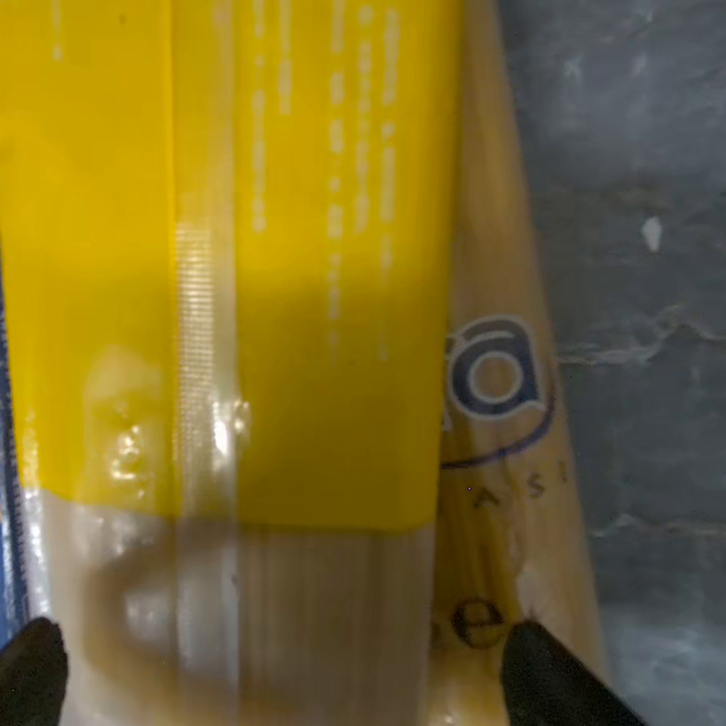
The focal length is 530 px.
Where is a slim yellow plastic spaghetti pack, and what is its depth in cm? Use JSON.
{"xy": [221, 11], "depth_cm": 7.7}
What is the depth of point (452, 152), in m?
0.084
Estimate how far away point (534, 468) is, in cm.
10.1
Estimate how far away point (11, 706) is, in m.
0.075
